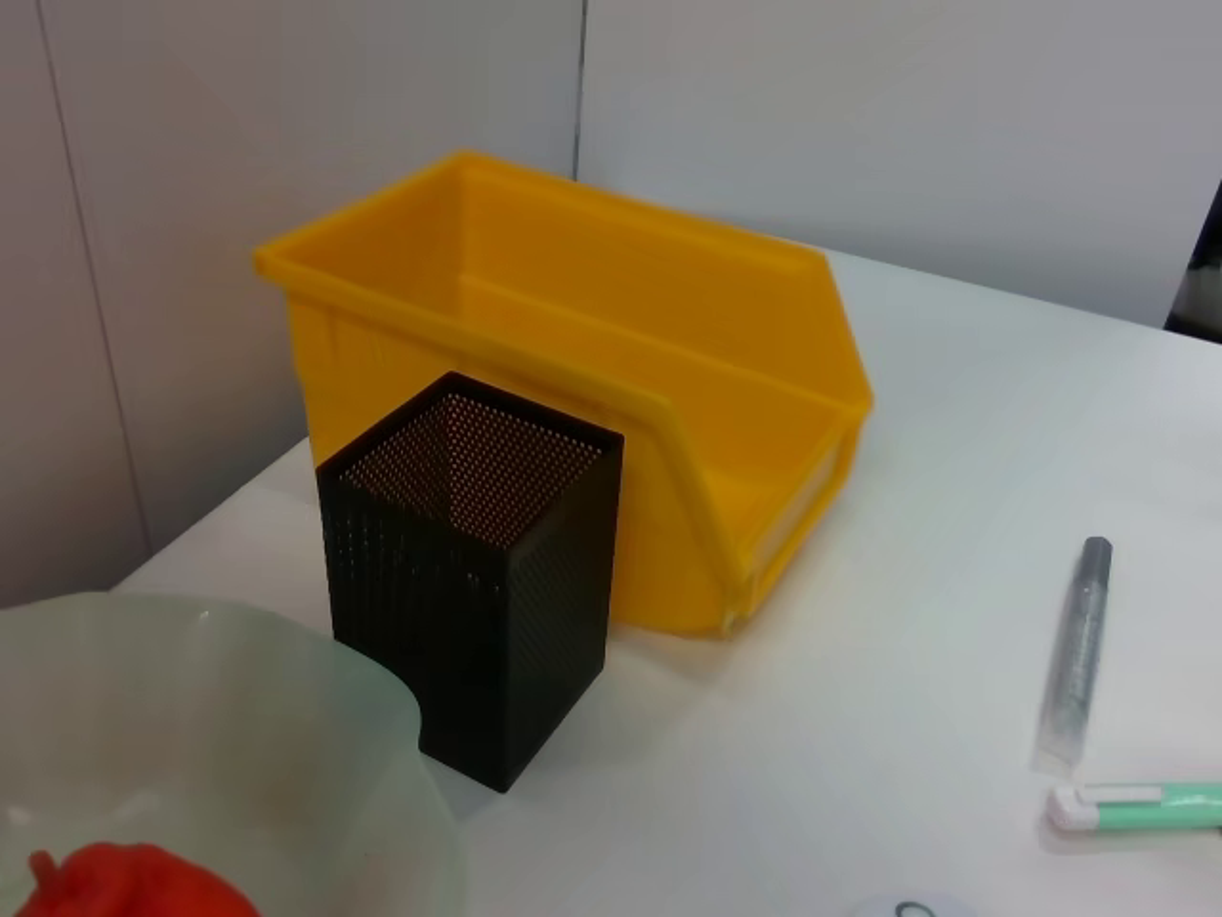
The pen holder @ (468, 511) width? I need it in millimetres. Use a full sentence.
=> In reality, the pen holder @ (468, 511) is 99 mm wide.
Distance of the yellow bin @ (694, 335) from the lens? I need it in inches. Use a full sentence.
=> The camera sees the yellow bin @ (694, 335) at a depth of 20.4 in.
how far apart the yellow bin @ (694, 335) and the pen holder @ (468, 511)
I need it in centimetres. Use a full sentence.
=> Measured in 3D, the distance from the yellow bin @ (694, 335) to the pen holder @ (468, 511) is 14.6 cm.
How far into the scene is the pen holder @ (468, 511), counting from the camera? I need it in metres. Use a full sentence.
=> Seen from the camera, the pen holder @ (468, 511) lies at a depth of 0.434 m.
